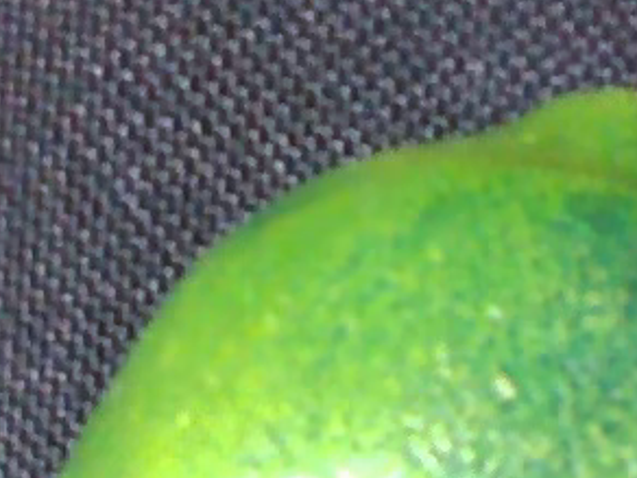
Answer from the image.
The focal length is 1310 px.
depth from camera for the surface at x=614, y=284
Roughly 0.08 metres.
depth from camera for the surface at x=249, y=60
Roughly 0.13 metres.
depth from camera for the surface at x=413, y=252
Roughly 0.08 metres.
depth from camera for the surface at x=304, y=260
Roughly 0.09 metres.
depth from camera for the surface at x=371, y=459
Roughly 0.08 metres.
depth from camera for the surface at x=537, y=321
Roughly 0.08 metres.
